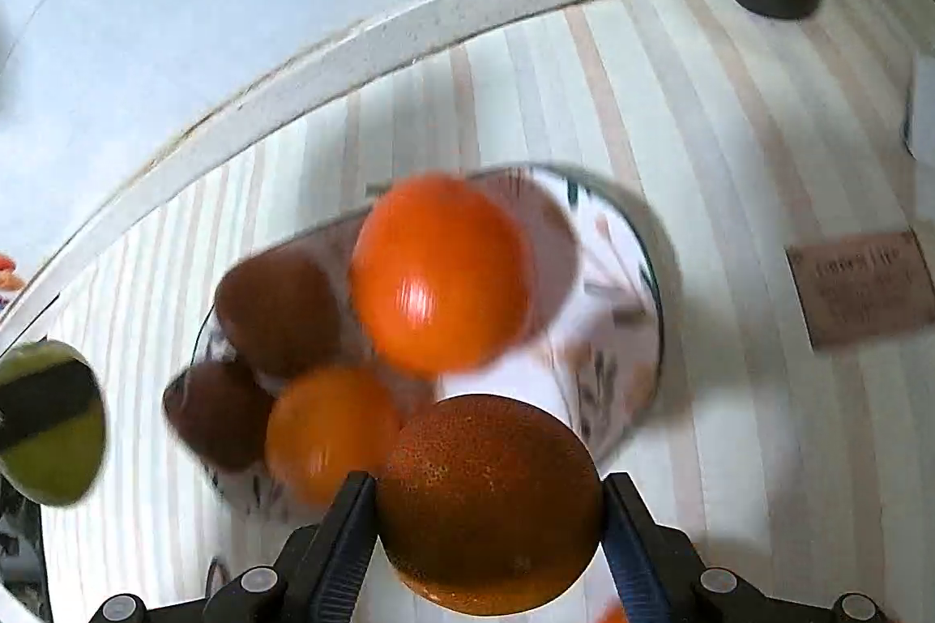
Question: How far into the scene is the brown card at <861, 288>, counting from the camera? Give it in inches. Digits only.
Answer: 6.9

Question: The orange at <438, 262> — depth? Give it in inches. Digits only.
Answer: 6.7

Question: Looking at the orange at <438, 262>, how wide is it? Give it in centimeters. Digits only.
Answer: 6.9

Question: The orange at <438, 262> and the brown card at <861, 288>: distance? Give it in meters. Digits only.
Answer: 0.182

